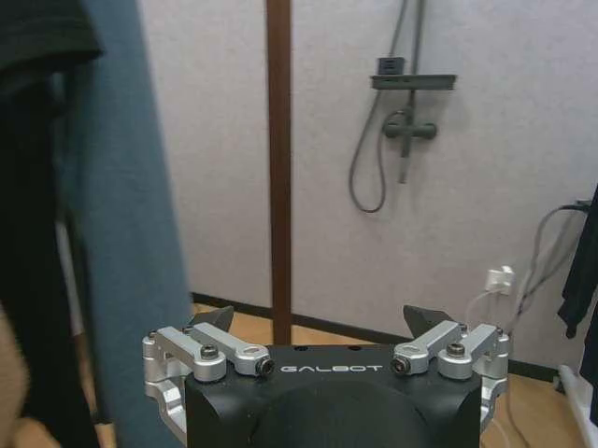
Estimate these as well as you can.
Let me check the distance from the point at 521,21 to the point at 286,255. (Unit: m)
About 1.10 m.
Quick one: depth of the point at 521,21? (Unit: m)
About 1.17 m.
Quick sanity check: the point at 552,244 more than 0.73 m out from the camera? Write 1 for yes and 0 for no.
1
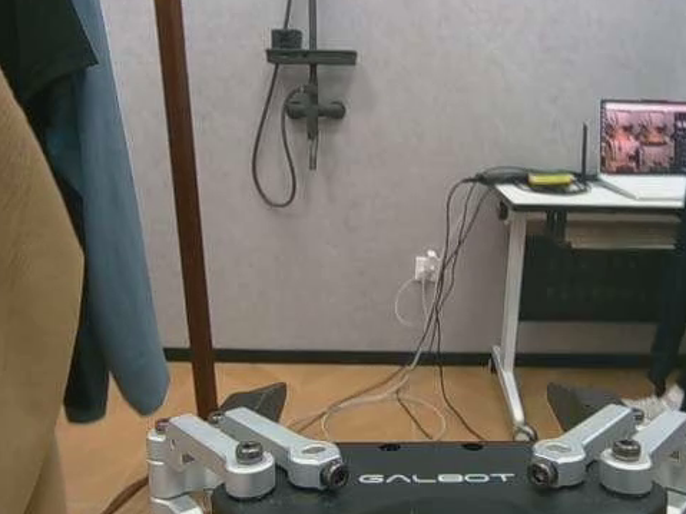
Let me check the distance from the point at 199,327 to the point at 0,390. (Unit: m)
About 0.73 m.
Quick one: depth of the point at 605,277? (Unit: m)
About 1.79 m.
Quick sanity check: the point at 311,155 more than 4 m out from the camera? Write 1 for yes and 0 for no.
0
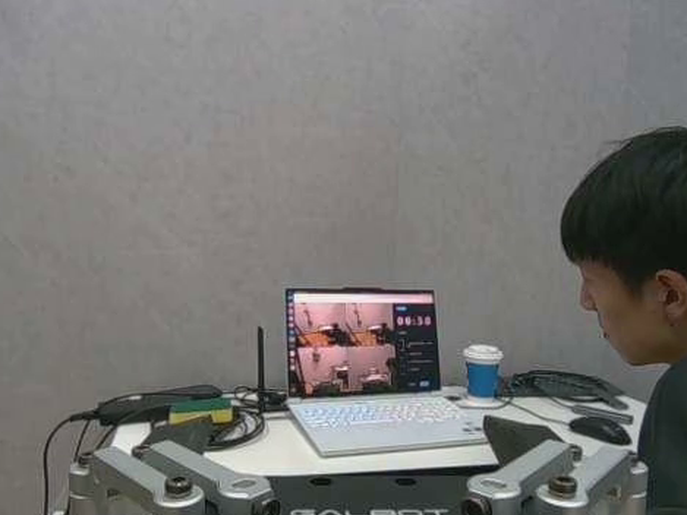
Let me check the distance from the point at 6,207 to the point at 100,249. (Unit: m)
About 0.21 m.
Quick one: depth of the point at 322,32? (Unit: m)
About 1.38 m.
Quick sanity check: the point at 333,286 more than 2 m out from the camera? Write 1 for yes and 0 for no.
0
